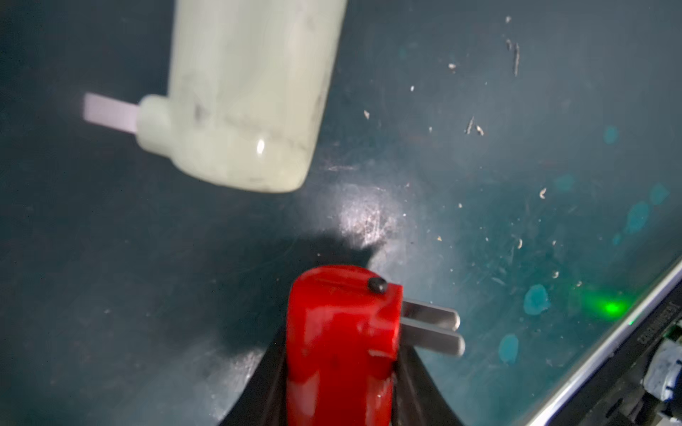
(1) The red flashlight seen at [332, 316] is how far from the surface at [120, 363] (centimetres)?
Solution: Around 8.1 cm.
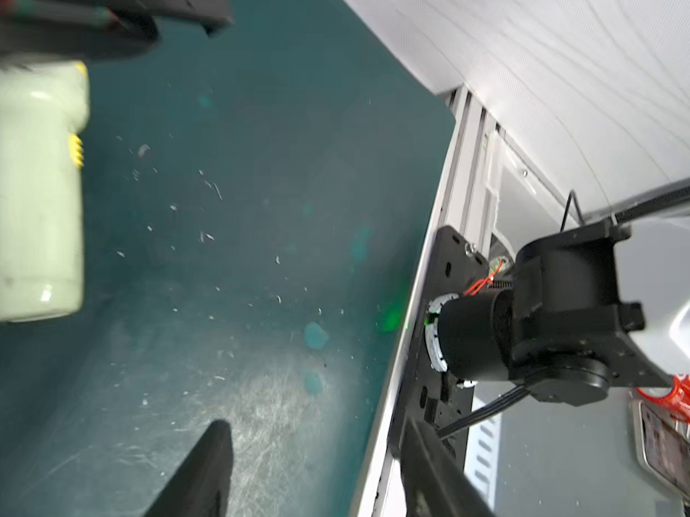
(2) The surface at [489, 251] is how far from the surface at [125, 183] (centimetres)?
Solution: Around 35.1 cm.
